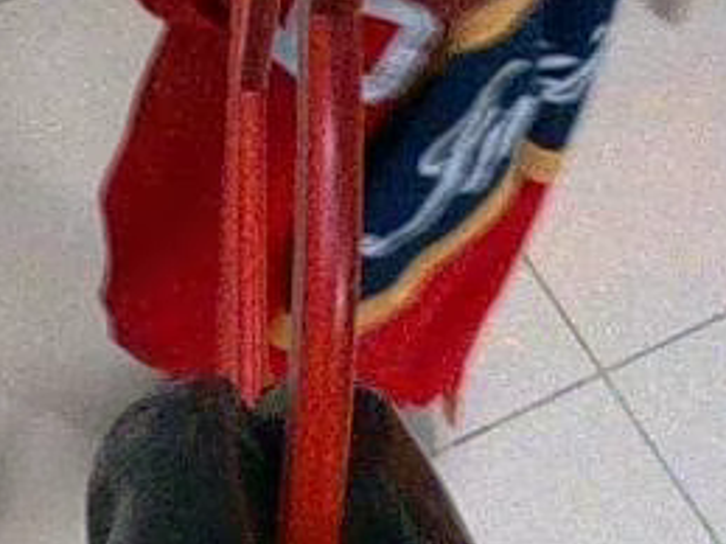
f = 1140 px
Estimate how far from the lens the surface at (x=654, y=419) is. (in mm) 861 mm
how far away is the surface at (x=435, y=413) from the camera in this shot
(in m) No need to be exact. 0.85 m
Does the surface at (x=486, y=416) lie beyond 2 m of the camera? No
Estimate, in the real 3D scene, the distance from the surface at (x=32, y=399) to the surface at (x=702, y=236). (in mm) 530 mm
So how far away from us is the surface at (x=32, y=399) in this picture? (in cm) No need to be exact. 83 cm
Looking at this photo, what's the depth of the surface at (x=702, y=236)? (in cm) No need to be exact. 93 cm
